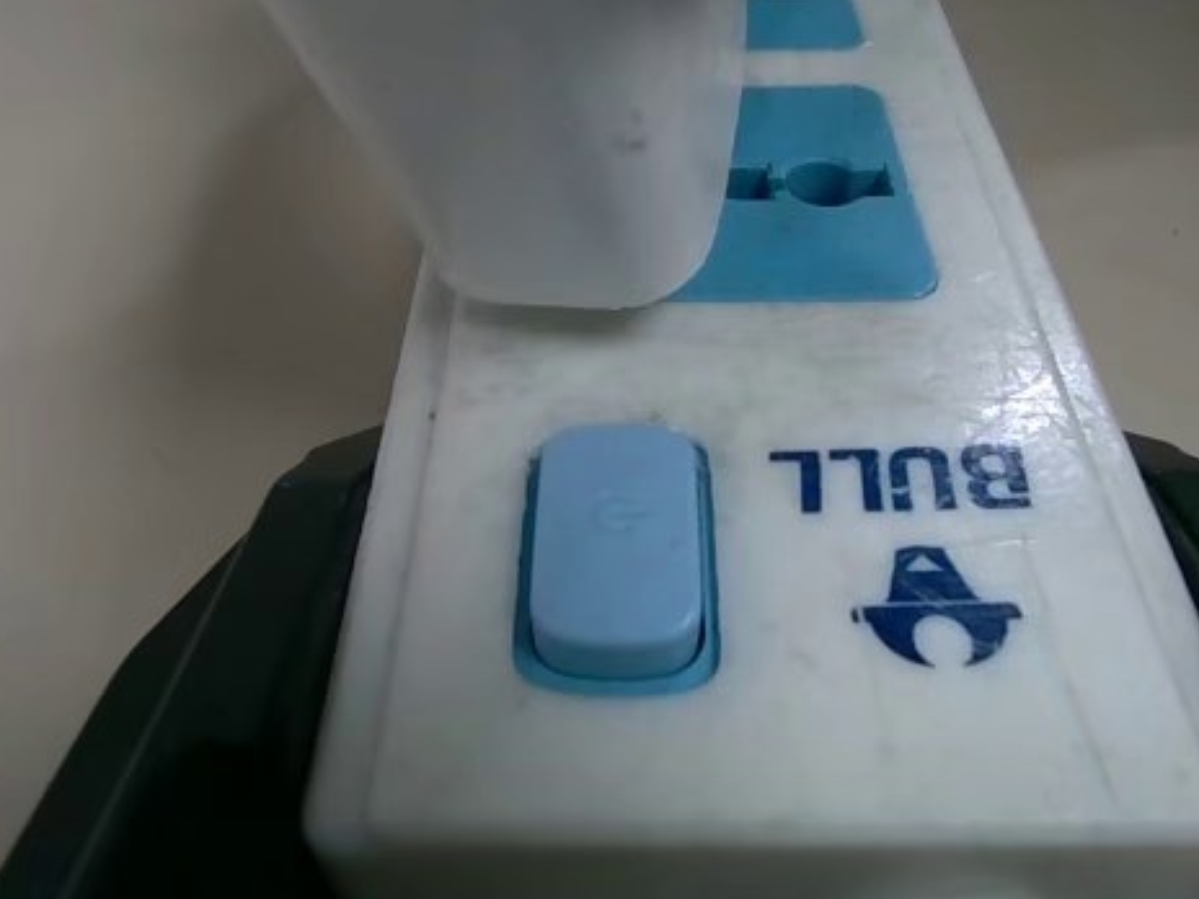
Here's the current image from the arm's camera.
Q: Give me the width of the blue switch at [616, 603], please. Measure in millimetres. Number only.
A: 12
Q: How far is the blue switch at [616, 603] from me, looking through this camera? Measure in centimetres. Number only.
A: 6.2
